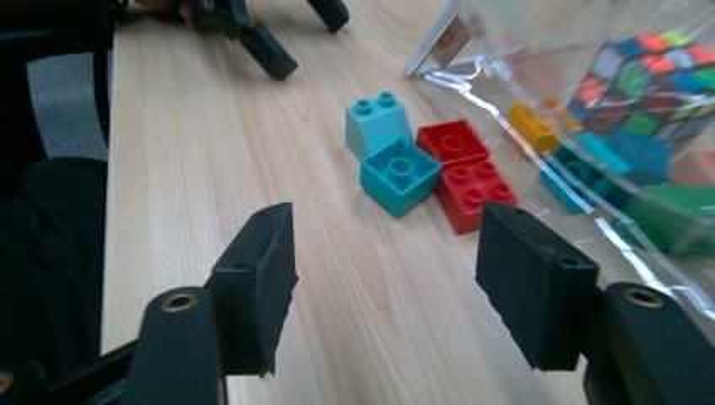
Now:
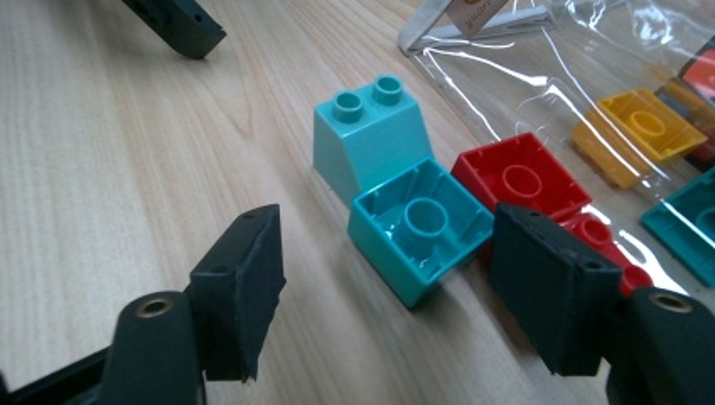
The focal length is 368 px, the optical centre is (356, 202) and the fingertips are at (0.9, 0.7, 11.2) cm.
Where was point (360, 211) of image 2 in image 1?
[365, 166]
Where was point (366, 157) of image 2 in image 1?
[373, 134]
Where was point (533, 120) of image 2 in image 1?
[482, 121]
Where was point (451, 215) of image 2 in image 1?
[413, 164]
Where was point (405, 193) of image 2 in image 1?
[390, 155]
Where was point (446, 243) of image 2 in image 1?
[411, 178]
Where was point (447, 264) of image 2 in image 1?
[411, 186]
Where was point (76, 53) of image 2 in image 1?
[215, 78]
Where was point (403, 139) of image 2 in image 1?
[394, 124]
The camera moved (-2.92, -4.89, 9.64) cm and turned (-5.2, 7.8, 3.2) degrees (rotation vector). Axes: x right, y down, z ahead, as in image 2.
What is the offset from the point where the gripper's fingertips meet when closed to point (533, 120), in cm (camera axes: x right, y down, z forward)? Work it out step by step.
In image 1: (482, 121)
Lens distortion: small
With the camera's turn undone = (482, 121) rotated by (5.2, -7.8, -3.2) degrees = (425, 83)
Shift in x = 425 - 533 = -108 px
Pixels from centre = 425 - 356 = 69 px
Depth = (focal length * move right - pixels from centre * move ahead) / shift = (368 * (-2.92) - 69 * 9.64) / (-108) = (-1074.56 - 665.16) / (-108) = -1739.72 / (-108) = 16.1 cm
Right of the camera = (x - centre x) * depth / focal length = (533 - 356) * 16.1 / 368 = 7.7 cm
Down from the camera = (y - centre y) * depth / focal length = (120 - 202) * 16.1 / 368 = -3.6 cm
From the fingertips = (right, down, depth) - fingertips = (7.7, -3.6, 16.1) - (0.9, 0.7, 11.2) = (6.8, -4.3, 4.9) cm
Between the fingers? no
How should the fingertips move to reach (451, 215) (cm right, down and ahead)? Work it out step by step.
In image 1: (413, 164)
Lens distortion: small
With the camera's turn undone = (413, 164) rotated by (5.2, -7.8, -3.2) degrees = (360, 129)
Shift in x = 360 - 451 = -91 px
Pixels from centre = 360 - 356 = 4 px
Depth = (focal length * move right - pixels from centre * move ahead) / shift = (368 * (-2.92) - 4 * 9.64) / (-91) = (-1074.56 - 38.56) / (-91) = -1113.12 / (-91) = 12.2 cm
Right of the camera = (x - centre x) * depth / focal length = (451 - 356) * 12.2 / 368 = 3.1 cm
Down from the camera = (y - centre y) * depth / focal length = (215 - 202) * 12.2 / 368 = 0.4 cm
From the fingertips = (right, down, depth) - fingertips = (3.1, 0.4, 12.2) - (0.9, 0.7, 11.2) = (2.2, -0.3, 1.0) cm
Between the fingers? maybe
